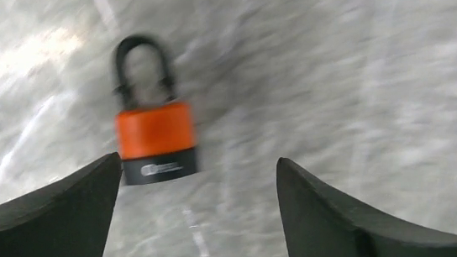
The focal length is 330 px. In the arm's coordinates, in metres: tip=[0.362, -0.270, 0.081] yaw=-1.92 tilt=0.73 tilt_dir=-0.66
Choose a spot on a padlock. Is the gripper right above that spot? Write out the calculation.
Padlock: pixel (155, 134)
Where the gripper would land: (182, 141)
Gap right in the picture ≈ -0.015 m
Gap up in the picture ≈ 0.004 m
Picture right, in the arm's axes = (cos(yaw), sin(yaw)) = (cos(-1.92), sin(-1.92)) = (-0.342, -0.940)
Picture up, in the arm's axes = (-sin(yaw), cos(yaw)) = (0.940, -0.342)
Move = gap right × picture right + gap up × picture up = -0.015 × (-0.342, -0.940) + 0.004 × (0.940, -0.342) = (0.009, 0.013) m
Target = tip + move = (0.362, -0.270) + (0.009, 0.013) = (0.371, -0.257) m
Distance to move = √(0.009² + 0.013²) = 0.016 m
Lined up (within 0.02 m)? 0.016 < 0.02, so yes
